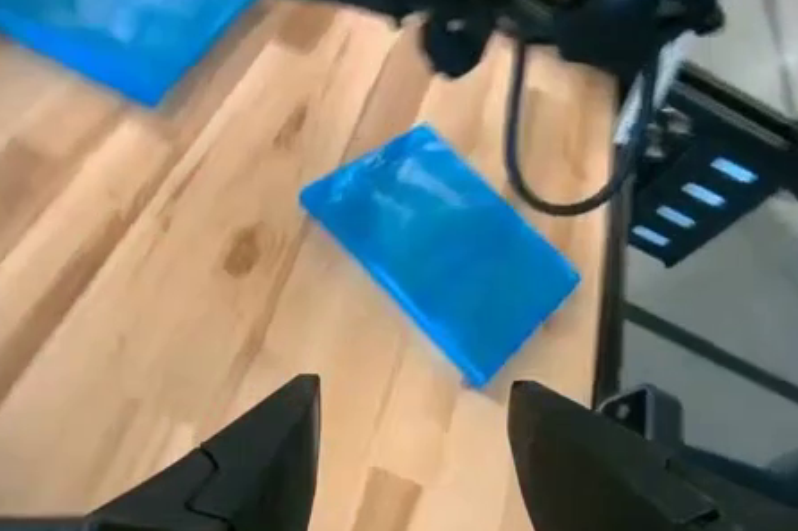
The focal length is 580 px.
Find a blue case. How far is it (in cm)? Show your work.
Pixel: (448, 247)
Edge pixels: (363, 157), (530, 334)
Size in the image = sqrt((530 - 363)^2 + (334 - 157)^2) = 243 px
Actual size ≈ 18.1 cm
Distance from the camera = focal length * actual size / size in the image = 580 * 18.1 / 243 = 43.2 cm
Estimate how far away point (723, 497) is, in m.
0.064
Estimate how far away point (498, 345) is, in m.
0.397
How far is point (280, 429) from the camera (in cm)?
7.9
